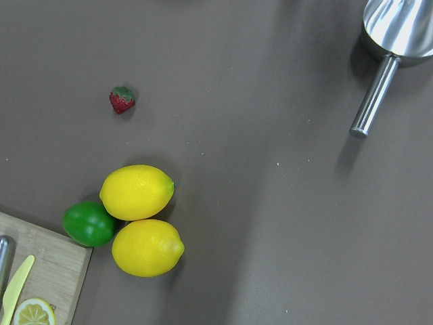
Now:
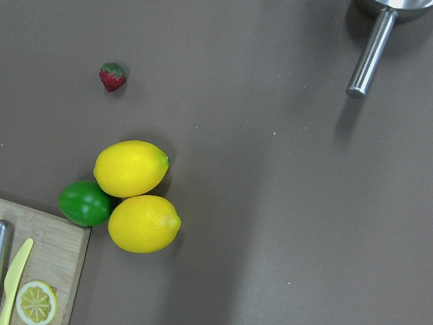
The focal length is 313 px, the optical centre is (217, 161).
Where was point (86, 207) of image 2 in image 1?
[90, 228]
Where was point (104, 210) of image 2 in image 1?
[108, 232]
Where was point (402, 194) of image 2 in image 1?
[399, 230]
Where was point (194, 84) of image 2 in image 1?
[202, 111]
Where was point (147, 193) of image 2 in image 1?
[151, 217]
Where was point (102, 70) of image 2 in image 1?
[112, 94]
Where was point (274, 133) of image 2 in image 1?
[277, 164]
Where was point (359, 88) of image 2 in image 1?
[362, 129]
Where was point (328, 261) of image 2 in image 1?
[325, 291]
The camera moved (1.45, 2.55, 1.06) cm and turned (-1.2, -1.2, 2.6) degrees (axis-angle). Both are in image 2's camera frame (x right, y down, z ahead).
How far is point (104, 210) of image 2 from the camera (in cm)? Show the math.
Same point in image 1: (108, 232)
Lens distortion: small
Without the rotation = (108, 232) rotated by (1.2, 1.2, -2.6) degrees = (119, 229)
Shift in y = 229 − 210 = 19 px
Pixels from centre = 229 − 161 = 68 px
Depth = (focal length × move down − pixels from centre × move ahead) ÷ shift = (313 × 2.55 − 68 × 1.06) ÷ 19 = (798.15 − 72.08) ÷ 19 = 726.07 ÷ 19 = 38.2 cm
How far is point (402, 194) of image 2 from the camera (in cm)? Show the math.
Same point in image 1: (399, 230)
Lens distortion: small
Without the rotation = (399, 230) rotated by (1.2, 1.2, -2.6) degrees = (410, 215)
Shift in y = 215 − 194 = 21 px
Pixels from centre = 215 − 161 = 54 px
Depth = (focal length × move down − pixels from centre × move ahead) ÷ shift = (313 × 2.55 − 54 × 1.06) ÷ 21 = (798.15 − 57.24) ÷ 21 = 740.91 ÷ 21 = 35.3 cm
